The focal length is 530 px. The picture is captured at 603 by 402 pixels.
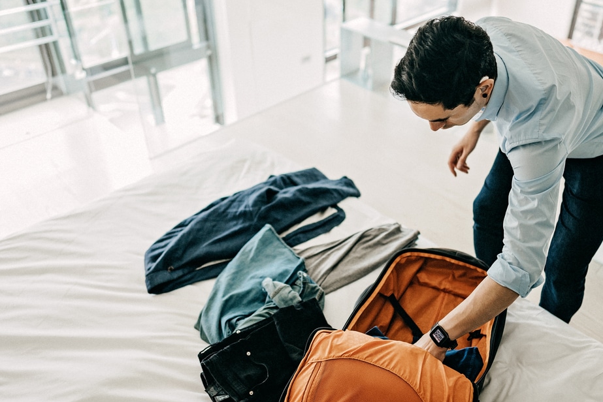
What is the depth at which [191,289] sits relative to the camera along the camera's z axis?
5.08 feet

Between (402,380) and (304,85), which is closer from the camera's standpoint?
(402,380)

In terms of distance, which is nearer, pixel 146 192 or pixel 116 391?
pixel 116 391

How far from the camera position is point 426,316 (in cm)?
143

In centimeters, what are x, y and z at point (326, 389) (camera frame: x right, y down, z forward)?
(5, 38, 107)

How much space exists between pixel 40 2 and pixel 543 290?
10.3 feet

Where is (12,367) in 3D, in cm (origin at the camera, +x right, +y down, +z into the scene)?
(-68, 39, 131)

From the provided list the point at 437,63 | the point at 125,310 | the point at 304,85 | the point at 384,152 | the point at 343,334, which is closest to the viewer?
the point at 437,63

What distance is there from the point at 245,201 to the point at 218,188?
0.67 feet

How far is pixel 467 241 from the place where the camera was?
7.01ft

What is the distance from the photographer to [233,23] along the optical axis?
293 centimetres

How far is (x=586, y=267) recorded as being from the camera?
4.61 ft

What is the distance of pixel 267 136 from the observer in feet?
9.35

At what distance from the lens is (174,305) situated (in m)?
1.50

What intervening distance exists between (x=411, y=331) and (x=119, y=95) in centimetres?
269

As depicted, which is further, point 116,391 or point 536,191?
point 116,391

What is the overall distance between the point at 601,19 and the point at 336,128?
279 centimetres

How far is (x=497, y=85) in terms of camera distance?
39.6 inches

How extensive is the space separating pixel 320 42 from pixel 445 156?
1262 millimetres

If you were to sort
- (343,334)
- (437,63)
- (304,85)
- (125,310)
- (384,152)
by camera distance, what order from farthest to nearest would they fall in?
(304,85) → (384,152) → (125,310) → (343,334) → (437,63)

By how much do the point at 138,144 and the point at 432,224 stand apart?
5.83 feet

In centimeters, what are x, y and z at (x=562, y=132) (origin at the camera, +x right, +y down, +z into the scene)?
(50, -13, 98)

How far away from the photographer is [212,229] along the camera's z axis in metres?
1.68
